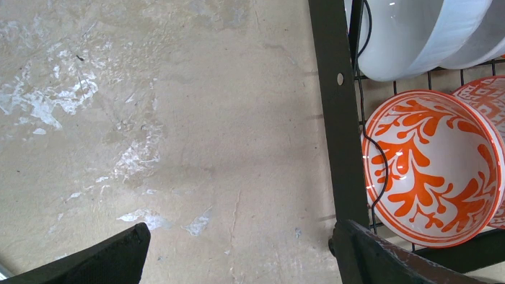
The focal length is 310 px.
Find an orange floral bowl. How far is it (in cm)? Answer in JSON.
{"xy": [437, 139], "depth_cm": 25.0}
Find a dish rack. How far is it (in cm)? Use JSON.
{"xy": [497, 246], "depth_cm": 26.5}
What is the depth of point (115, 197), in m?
0.24
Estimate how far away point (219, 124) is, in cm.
25.6
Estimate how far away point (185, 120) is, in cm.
25.0
